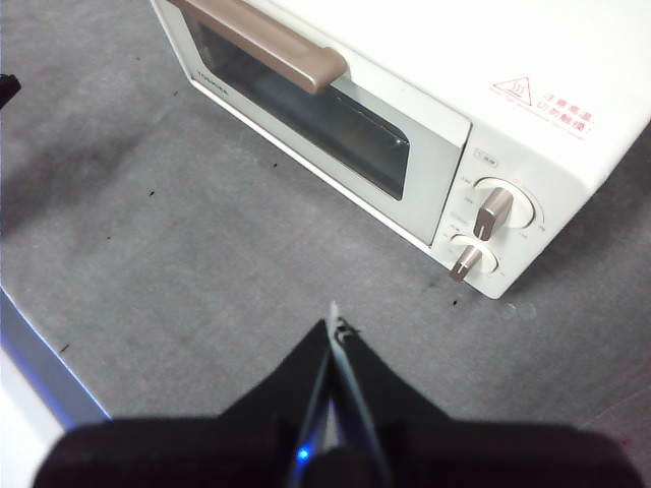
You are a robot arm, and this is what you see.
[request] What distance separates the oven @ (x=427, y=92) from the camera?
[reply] 23.0 cm
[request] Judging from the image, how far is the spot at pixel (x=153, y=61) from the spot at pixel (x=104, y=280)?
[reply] 25.8 cm
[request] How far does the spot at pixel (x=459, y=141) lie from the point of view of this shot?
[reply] 24.2 cm
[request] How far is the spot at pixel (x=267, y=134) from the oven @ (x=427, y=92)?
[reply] 23.1 cm
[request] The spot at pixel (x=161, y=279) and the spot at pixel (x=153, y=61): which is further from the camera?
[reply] The spot at pixel (x=153, y=61)
